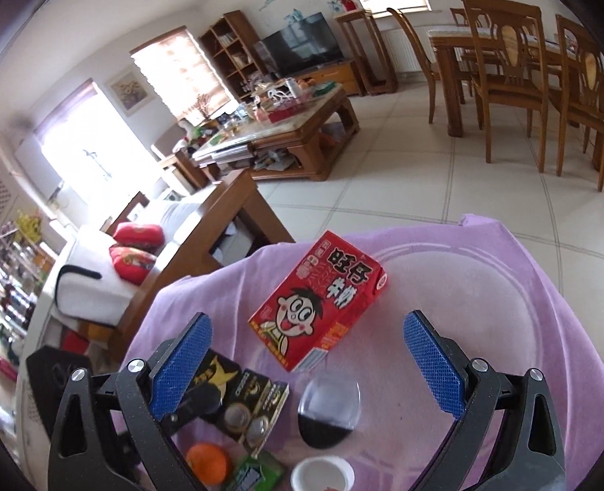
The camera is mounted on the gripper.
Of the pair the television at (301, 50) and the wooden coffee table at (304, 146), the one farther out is the television.
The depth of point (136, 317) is 0.61 m.
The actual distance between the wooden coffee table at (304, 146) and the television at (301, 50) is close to 2.26 m.
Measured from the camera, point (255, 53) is 2.74 m away.
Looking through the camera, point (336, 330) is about 0.15 m away.
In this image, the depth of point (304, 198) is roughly 1.60 m.
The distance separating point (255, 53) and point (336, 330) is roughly 4.02 m.
